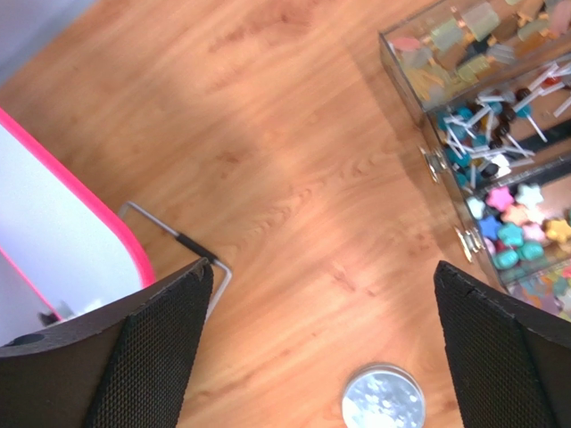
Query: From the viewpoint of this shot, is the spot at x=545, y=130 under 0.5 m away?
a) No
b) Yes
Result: b
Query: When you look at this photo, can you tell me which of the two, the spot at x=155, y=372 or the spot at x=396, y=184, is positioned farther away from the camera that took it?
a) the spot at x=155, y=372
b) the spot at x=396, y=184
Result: b
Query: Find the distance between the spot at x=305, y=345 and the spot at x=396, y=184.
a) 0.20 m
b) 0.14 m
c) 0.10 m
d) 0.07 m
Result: a
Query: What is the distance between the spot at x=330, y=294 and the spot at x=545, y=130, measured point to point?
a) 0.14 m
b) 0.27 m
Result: b
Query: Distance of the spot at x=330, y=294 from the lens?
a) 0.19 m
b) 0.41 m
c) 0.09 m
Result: b
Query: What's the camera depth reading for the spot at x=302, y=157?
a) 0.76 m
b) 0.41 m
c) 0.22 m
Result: b
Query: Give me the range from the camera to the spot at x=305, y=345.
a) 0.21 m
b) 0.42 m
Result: b
